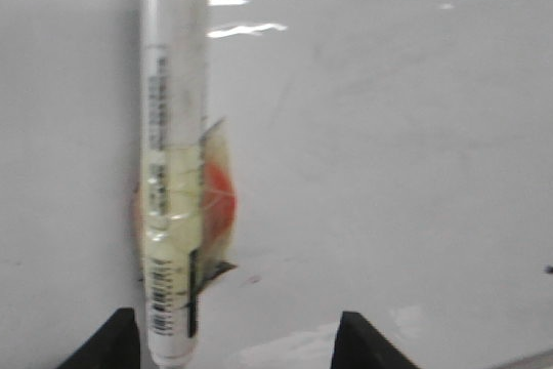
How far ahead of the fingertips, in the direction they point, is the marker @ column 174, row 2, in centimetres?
2.1
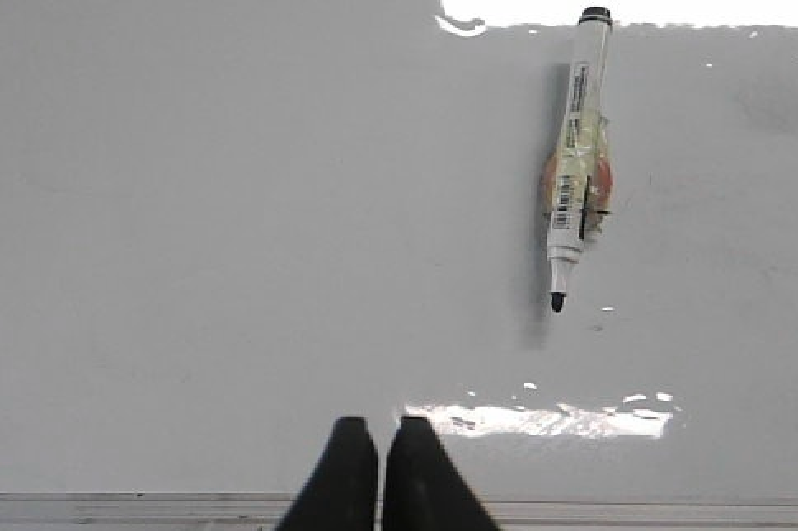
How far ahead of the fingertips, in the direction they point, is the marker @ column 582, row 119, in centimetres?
23.9
